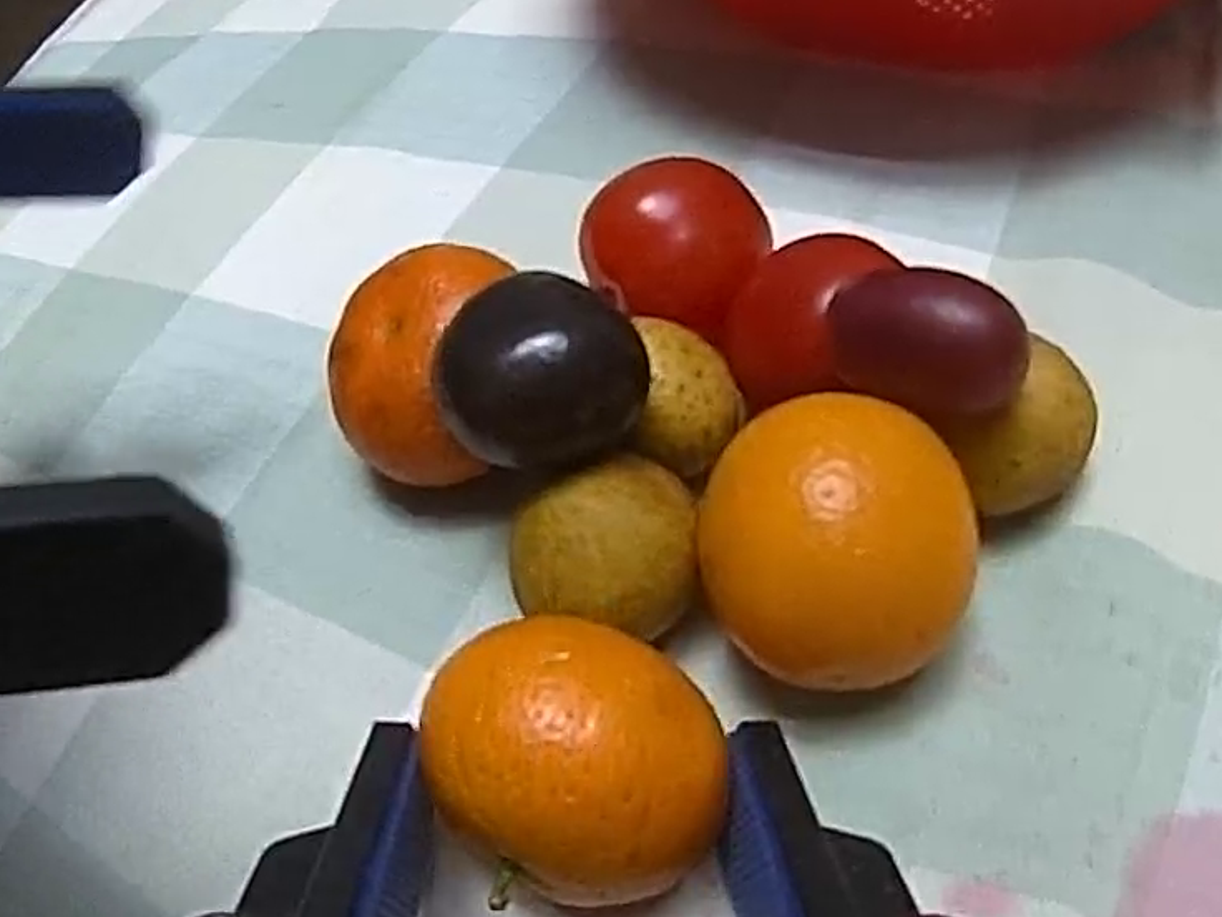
[INFO] the tangerine @ [839, 507] depth value: 11.3 centimeters.
[INFO] width of the tangerine @ [839, 507] in scene: 3.3 centimeters.
